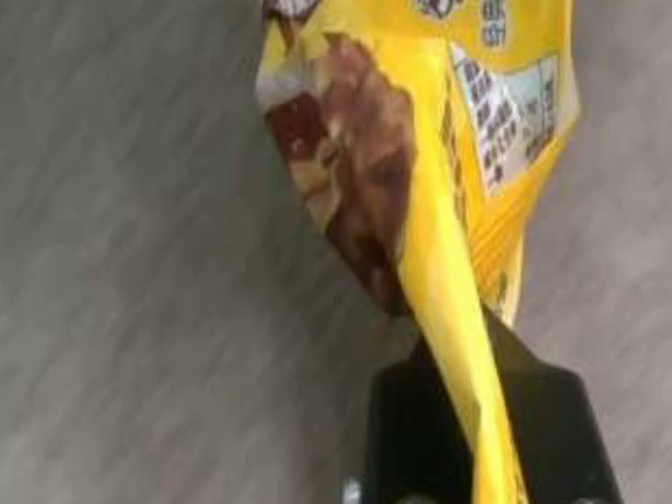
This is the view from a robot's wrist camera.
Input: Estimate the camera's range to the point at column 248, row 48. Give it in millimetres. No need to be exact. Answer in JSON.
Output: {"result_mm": 207}
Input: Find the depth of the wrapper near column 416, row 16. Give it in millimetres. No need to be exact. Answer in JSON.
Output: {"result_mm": 127}
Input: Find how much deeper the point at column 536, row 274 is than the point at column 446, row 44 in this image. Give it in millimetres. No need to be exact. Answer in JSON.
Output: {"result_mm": 44}
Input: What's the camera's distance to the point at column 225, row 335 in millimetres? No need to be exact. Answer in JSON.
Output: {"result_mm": 186}
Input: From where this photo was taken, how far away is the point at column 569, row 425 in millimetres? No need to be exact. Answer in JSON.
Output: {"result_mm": 109}
